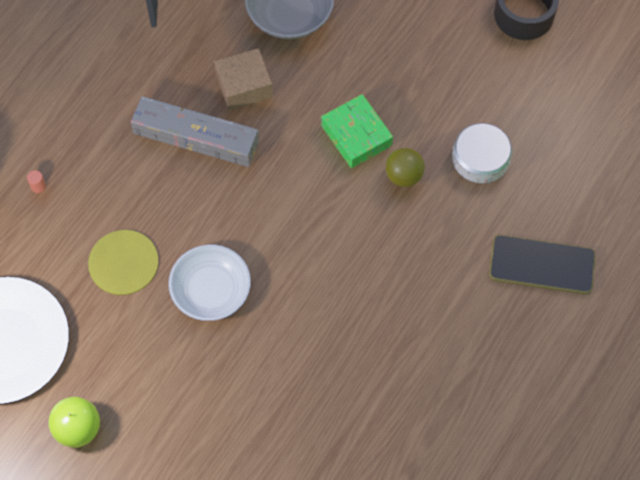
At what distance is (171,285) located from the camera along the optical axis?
1.893 meters

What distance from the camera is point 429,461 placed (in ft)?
5.957

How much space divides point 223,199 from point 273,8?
0.333 m

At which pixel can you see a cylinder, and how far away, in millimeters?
(36,181), 1950 millimeters

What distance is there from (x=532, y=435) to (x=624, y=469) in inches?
5.07

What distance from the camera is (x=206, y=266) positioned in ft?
6.314

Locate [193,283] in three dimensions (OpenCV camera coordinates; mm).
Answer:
(-179, 61, 1915)

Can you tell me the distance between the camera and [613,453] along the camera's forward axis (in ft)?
5.972

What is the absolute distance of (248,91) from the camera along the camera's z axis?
2.001 metres

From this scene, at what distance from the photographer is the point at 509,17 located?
2044 mm

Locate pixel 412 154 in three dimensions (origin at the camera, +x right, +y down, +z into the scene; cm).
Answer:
(13.2, -12.2, 194.1)

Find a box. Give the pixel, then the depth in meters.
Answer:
[195, 131], 1.975 meters

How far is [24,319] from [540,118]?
0.809 meters

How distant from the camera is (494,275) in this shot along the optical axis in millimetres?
1916

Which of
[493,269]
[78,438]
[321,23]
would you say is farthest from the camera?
[321,23]

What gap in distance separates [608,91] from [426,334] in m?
0.483

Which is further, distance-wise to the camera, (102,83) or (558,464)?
(102,83)

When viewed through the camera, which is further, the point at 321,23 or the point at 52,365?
the point at 321,23

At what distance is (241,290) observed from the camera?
74.84 inches
